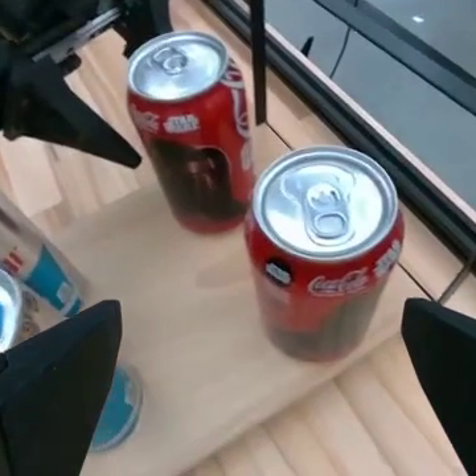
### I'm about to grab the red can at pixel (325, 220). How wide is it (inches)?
2.3

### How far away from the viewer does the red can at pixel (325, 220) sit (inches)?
6.4

